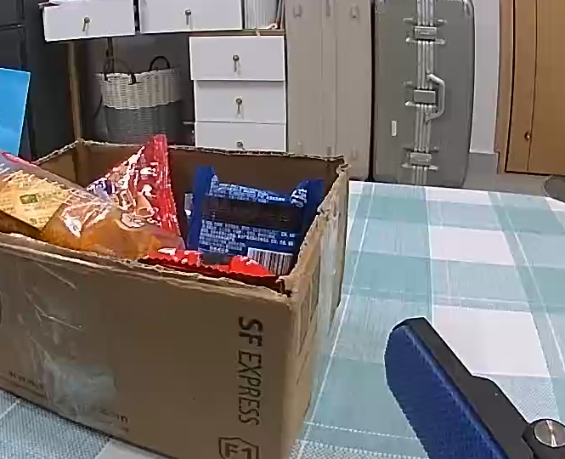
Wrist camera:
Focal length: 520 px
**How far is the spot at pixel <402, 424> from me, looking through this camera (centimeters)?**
25.5 cm.

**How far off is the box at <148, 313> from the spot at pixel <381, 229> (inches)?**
13.1 in.

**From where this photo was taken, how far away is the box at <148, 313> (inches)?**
7.5 in.

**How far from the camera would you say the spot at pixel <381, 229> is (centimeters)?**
48.8 cm.

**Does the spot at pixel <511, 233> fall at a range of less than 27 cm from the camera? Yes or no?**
No.

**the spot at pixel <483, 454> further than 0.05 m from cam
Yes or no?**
Yes.

